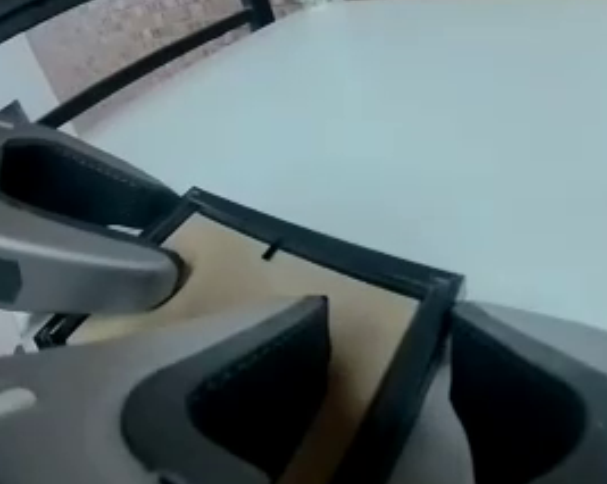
**Question:** The surface at (101, 35) — depth?
A) 66.3 cm B) 182.2 cm C) 109.9 cm D) 40.0 cm
**Answer:** B

**Question:** Looking at this photo, what's the depth of the surface at (346, 48)?
A) 47.0 cm B) 33.1 cm
**Answer:** B

**Question:** Tell me how far into the scene the surface at (137, 282) sits, measured from the camera.
A) 7.0 cm B) 13.7 cm
**Answer:** B

**Question:** How far back from the lens is the surface at (392, 341)?
A) 11.5 cm B) 17.2 cm C) 25.7 cm
**Answer:** A

**Question:** Compute the norm of the vector from the surface at (392, 341) to the surface at (137, 171).
A) 63.9 cm B) 127.3 cm C) 16.1 cm D) 32.1 cm
**Answer:** C

**Question:** i need the depth for the surface at (78, 187)
A) 8.5 cm B) 1.9 cm C) 4.0 cm D) 17.9 cm
**Answer:** D

